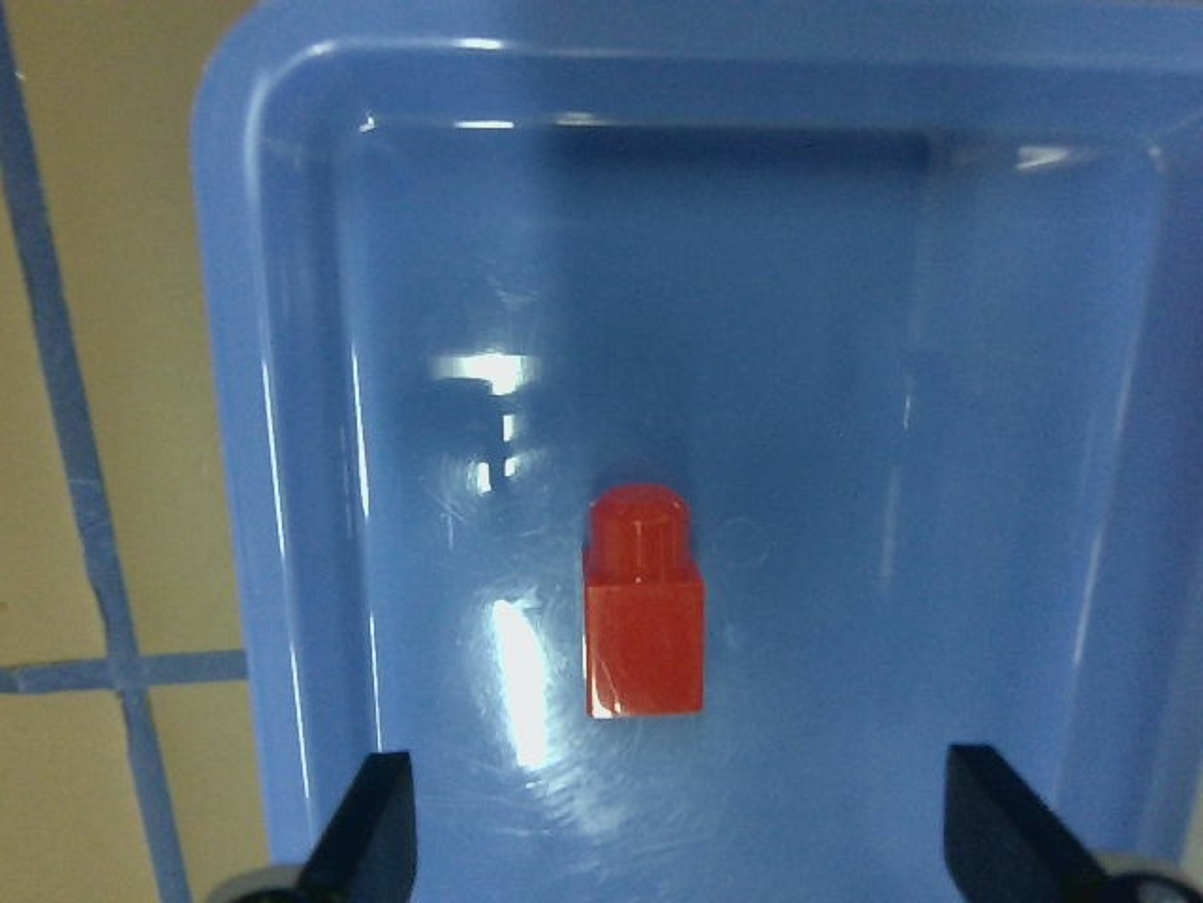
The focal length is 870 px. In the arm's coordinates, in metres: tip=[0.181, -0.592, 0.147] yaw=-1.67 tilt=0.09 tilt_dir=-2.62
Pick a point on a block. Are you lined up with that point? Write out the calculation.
Block: pixel (643, 606)
Where the gripper would land: (642, 627)
Gap right in the image ≈ 0.000 m
Gap up in the image ≈ 0.006 m
Image right, in the arm's axes = (cos(yaw), sin(yaw)) = (cos(-1.67), sin(-1.67)) = (-0.099, -0.995)
Image up, in the arm's axes = (-sin(yaw), cos(yaw)) = (0.995, -0.099)
Move = gap right × image right + gap up × image up = 0.000 × (-0.099, -0.995) + 0.006 × (0.995, -0.099) = (0.006, -0.001) m
Goal = tip + move = (0.181, -0.592) + (0.006, -0.001) = (0.187, -0.593) m
Distance to move = √(0.006² + (-0.001)²) = 0.006 m
Lined up (within 0.02 m)? 0.006 < 0.02, so yes
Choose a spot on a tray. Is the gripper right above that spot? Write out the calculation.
Tray: pixel (303, 377)
Where the gripper would land: (642, 627)
Gap right in the image ≈ -0.086 m
Gap up in the image ≈ 0.067 m
Image right, in the arm's axes = (cos(yaw), sin(yaw)) = (cos(-1.67), sin(-1.67)) = (-0.099, -0.995)
Image up, in the arm's axes = (-sin(yaw), cos(yaw)) = (0.995, -0.099)
Move = gap right × image right + gap up × image up = -0.086 × (-0.099, -0.995) + 0.067 × (0.995, -0.099) = (0.075, 0.079) m
Goal = tip + move = (0.181, -0.592) + (0.075, 0.079) = (0.256, -0.513) m
Distance to move = √(0.075² + 0.079²) = 0.109 m
Lined up (within 0.02 m)? 0.109 ≥ 0.02, so no
